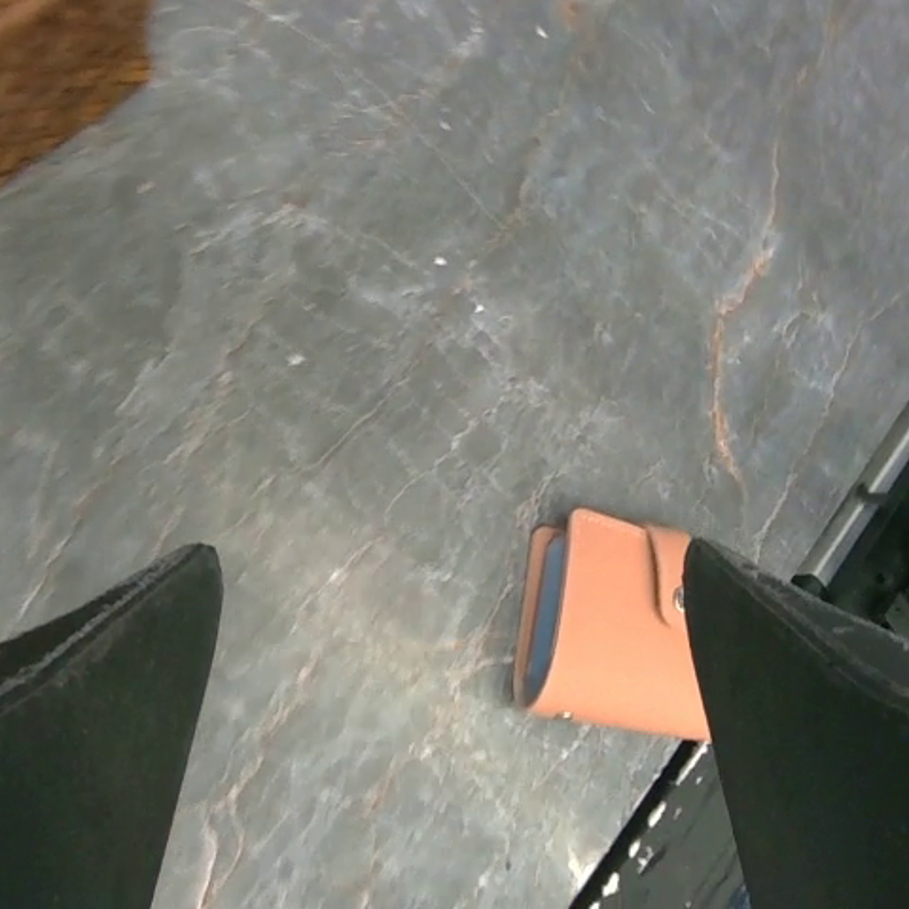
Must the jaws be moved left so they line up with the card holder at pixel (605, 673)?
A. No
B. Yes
A.

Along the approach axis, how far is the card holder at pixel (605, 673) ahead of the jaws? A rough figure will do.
2 inches

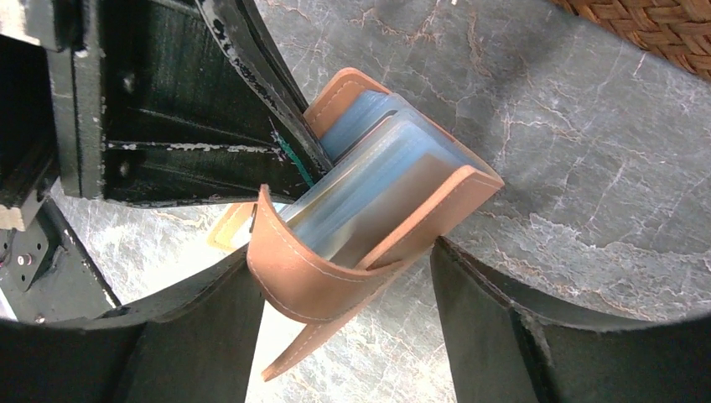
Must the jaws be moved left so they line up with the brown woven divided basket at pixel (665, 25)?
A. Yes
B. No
B.

